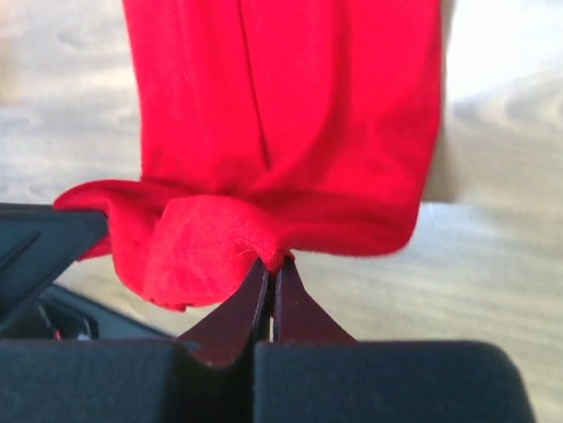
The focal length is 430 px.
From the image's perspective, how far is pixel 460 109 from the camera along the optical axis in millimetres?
186

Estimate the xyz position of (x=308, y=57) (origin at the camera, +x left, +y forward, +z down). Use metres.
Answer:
(-0.014, 0.213, -0.077)

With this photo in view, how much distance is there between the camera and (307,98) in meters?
0.218

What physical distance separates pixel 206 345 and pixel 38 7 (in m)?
0.396

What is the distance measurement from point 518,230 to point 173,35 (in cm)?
22.3

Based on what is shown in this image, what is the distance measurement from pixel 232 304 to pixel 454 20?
155 mm

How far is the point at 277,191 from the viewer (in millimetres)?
230

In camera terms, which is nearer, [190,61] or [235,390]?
[235,390]

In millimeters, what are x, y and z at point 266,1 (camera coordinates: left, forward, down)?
(8, 220, -108)

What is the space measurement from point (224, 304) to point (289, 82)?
0.152 meters

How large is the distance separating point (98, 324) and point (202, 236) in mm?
330

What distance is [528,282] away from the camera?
18.7 cm

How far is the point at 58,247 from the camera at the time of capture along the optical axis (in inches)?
8.95

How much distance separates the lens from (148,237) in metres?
0.212

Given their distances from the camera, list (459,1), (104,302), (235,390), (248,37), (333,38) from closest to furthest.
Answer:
(235,390) < (459,1) < (333,38) < (248,37) < (104,302)

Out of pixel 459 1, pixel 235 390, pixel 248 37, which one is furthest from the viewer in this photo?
pixel 248 37

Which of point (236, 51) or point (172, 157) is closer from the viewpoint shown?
point (236, 51)

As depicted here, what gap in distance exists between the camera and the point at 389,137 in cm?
20.0

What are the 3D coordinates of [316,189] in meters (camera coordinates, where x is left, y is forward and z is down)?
(-0.018, 0.226, -0.011)

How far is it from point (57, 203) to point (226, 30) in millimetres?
132

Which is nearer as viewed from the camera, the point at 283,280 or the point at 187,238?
the point at 283,280

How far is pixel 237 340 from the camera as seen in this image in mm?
80

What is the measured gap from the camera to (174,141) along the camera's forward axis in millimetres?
288
